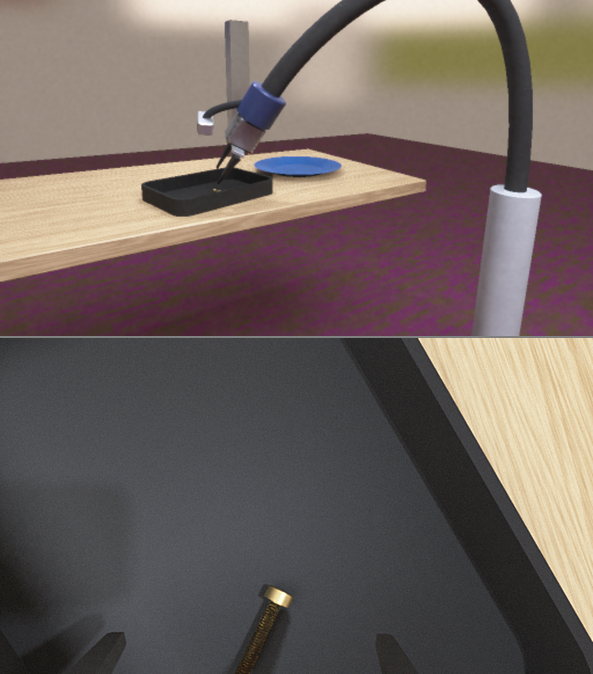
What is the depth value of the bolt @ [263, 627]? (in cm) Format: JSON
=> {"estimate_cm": 12.6}
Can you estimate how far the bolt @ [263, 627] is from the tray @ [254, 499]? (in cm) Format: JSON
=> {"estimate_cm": 4.5}
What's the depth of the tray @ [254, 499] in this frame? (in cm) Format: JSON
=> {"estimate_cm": 13.6}
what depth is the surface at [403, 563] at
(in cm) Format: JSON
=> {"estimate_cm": 15.1}
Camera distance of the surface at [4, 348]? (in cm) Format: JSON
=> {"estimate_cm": 11.9}
